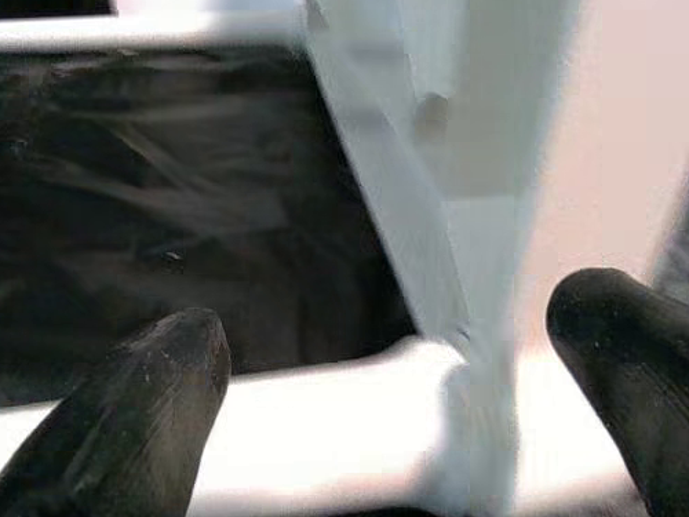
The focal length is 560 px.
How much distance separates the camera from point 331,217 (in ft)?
1.002

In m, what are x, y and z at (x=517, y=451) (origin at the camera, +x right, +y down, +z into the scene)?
(0.038, 0.043, 0.123)

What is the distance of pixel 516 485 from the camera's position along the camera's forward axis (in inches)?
4.85

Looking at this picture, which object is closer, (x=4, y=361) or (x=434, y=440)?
(x=434, y=440)

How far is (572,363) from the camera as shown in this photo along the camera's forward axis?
3.82 inches

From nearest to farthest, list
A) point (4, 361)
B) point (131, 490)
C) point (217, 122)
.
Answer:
point (131, 490)
point (4, 361)
point (217, 122)

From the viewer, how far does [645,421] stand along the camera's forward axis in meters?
0.077

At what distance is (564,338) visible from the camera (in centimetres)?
9.8

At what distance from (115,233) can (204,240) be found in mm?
47

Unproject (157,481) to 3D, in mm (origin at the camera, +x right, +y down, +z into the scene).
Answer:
(-24, 28, 70)

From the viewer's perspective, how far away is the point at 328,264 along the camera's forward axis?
27.1 cm

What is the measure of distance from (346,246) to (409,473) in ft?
0.520

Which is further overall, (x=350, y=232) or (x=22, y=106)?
(x=22, y=106)

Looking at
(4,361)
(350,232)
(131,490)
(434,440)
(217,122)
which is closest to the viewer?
(131,490)

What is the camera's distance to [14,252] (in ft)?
0.879

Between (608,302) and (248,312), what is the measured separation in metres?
0.176

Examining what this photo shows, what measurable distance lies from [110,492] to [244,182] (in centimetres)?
28.2

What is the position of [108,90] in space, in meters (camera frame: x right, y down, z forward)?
(-0.186, -0.133, 0.435)

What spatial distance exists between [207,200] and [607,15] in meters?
0.252

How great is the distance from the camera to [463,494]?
13.4 centimetres

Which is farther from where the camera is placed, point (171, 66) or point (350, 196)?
point (171, 66)

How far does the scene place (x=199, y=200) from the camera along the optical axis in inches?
12.32

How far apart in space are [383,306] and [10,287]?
0.548 feet
